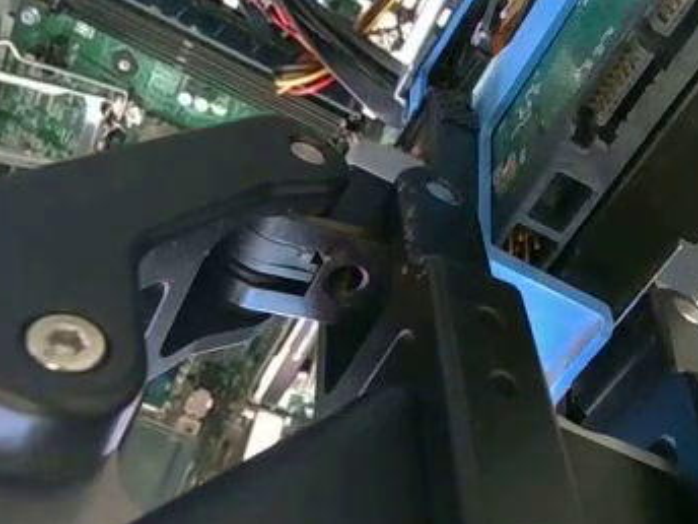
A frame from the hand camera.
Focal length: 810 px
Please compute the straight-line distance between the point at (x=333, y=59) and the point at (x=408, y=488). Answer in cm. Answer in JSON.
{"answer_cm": 23.1}

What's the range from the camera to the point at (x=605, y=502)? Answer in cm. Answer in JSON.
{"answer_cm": 7.9}

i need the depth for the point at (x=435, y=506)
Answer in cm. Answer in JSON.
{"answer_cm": 6.9}

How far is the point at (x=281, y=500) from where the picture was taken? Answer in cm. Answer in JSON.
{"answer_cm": 6.8}

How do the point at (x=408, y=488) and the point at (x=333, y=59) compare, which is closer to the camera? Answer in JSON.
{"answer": "point at (x=408, y=488)"}

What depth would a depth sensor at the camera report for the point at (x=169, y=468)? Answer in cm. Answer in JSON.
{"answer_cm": 44.4}

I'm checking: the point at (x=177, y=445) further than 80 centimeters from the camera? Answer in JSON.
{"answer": false}

